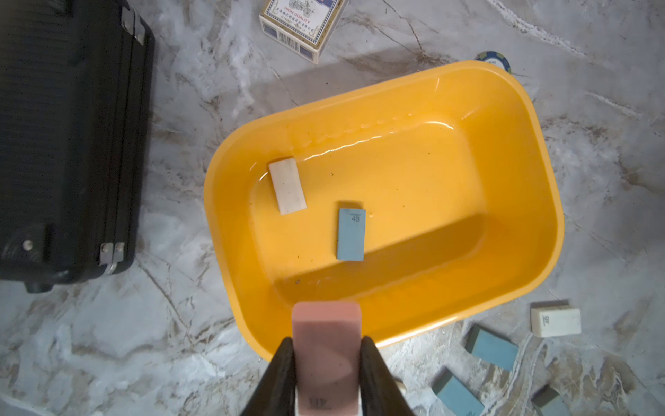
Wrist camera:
**If depth is the z coordinate along the optical axis, pointing away from the lens, is the depth of the white eraser located at (288, 188) higher than that of the pink eraser located at (325, 342)?**
Yes.

**If a lid made to fit the blue eraser located at (351, 234) were put over the box located at (518, 173), would it be too small?**
Yes.

**Which side of the frame should the arm head for if it wants to touch the box located at (518, 173): right or left?**
Right.

**If you slide a sheet of paper down over the printed photo from its top edge, which of the card pack or the blue eraser located at (351, 234) gets hidden first?**
The card pack.

